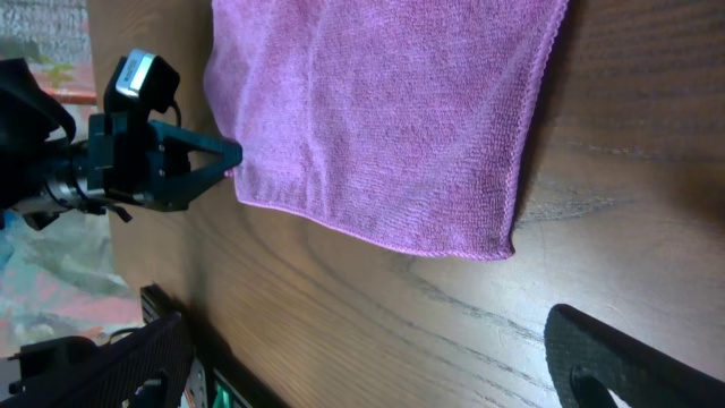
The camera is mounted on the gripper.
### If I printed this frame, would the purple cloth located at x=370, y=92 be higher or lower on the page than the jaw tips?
higher

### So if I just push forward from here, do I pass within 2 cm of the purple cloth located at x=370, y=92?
no

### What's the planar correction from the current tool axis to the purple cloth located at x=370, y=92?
right: 0.6 cm, up: 4.2 cm

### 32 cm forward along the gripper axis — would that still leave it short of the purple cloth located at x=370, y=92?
no

